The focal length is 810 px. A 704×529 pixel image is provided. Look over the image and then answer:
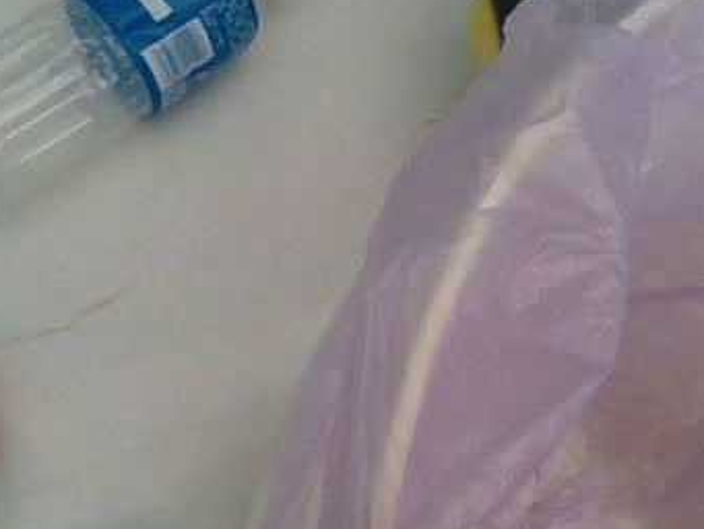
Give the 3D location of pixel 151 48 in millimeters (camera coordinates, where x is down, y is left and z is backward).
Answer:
(-95, 89, -366)

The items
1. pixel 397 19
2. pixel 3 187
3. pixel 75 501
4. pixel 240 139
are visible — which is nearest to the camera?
pixel 75 501

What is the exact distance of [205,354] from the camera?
1.256 ft

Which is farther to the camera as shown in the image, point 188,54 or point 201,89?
point 201,89

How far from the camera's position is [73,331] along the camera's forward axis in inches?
14.60

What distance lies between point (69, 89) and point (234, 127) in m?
0.082

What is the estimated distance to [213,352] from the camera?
384mm

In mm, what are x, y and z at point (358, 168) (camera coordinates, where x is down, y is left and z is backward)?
(-50, -3, -435)

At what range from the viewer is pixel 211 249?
401mm

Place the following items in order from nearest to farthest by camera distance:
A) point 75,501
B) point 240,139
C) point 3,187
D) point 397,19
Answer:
point 75,501 < point 3,187 < point 240,139 < point 397,19

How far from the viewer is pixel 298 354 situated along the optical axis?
1.293 feet

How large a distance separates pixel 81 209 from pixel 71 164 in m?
0.024

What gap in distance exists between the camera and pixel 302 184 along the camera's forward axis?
424 mm

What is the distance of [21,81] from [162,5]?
81 millimetres

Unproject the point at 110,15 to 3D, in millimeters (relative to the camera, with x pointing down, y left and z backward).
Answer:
(-109, 106, -363)

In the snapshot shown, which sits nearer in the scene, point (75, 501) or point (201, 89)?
point (75, 501)

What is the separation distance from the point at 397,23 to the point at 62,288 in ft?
0.779

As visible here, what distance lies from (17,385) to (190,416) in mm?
78

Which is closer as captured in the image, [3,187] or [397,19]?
[3,187]

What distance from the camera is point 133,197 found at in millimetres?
399

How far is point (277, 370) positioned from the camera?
0.389 m

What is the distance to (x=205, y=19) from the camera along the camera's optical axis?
1.242ft

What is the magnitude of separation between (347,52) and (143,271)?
0.169 metres
